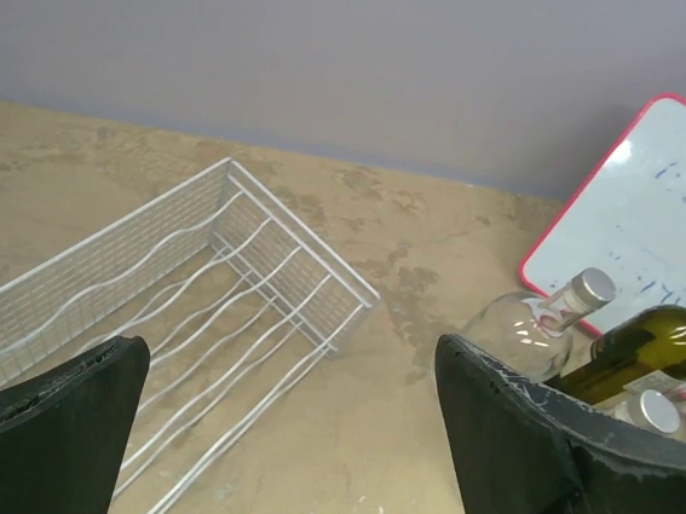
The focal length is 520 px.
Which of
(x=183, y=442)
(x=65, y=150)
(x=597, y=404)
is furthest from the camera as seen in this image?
(x=65, y=150)

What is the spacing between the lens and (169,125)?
69.4cm

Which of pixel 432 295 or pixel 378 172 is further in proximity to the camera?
pixel 378 172

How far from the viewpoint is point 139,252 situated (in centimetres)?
48.8

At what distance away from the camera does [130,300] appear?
541 mm

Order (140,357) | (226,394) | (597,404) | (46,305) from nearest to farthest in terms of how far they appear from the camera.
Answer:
(140,357), (46,305), (226,394), (597,404)

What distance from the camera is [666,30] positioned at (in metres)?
0.651

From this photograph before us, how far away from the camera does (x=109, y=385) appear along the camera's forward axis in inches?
4.69

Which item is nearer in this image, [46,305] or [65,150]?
[46,305]

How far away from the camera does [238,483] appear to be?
482 mm

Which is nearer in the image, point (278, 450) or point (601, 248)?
point (278, 450)

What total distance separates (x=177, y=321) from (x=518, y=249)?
509 mm

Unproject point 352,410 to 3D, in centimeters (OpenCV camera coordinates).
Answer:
(0.9, 16.6, 56.1)

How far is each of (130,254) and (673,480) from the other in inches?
18.97

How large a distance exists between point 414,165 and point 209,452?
512 millimetres

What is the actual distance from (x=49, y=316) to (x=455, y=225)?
0.547 metres

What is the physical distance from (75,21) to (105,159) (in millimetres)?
158

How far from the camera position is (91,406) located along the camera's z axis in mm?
110

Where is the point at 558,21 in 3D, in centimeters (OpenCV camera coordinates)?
(25.4, -27.9, 62.6)

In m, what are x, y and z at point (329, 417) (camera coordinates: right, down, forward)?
(-0.015, 0.169, 0.547)

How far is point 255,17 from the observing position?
1.908ft

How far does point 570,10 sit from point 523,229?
1.049 feet

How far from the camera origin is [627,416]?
395mm
